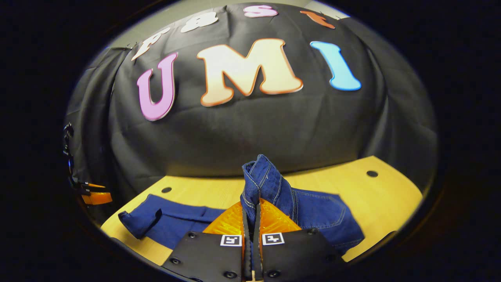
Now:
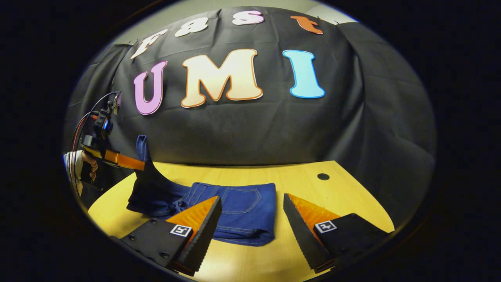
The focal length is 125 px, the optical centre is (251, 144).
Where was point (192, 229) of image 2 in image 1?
on the gripper
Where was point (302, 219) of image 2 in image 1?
on the gripper
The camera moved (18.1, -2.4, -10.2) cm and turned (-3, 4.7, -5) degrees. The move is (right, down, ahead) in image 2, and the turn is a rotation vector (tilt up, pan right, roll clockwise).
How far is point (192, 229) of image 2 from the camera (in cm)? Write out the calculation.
In image 1: it moves with the camera, so can't triangulate
Depth ≈ 6.7 cm
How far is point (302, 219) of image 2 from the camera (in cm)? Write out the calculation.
In image 1: it moves with the camera, so can't triangulate
Depth ≈ 8.5 cm
